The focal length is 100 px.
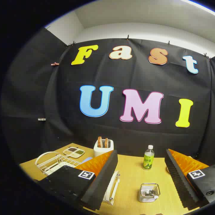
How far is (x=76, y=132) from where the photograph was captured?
892 millimetres

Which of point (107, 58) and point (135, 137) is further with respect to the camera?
point (107, 58)

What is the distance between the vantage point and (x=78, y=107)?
2.908ft

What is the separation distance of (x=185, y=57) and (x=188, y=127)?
0.90m

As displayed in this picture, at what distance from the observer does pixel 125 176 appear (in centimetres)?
43.0

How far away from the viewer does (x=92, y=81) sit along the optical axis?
0.88 metres

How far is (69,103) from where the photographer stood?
0.91 meters

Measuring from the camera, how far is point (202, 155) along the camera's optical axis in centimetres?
52.8

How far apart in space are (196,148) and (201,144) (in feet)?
0.28

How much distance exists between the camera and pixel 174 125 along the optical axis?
26.91 inches

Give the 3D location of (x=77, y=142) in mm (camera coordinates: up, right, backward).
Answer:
(-371, -322, -894)

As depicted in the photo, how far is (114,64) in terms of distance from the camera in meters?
0.85

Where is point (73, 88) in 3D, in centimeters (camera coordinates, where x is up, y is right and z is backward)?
(20.3, -34.4, -91.5)

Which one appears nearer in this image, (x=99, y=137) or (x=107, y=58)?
(x=99, y=137)

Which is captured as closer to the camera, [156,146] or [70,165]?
[70,165]

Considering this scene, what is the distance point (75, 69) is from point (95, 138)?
806mm

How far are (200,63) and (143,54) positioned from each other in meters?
0.73

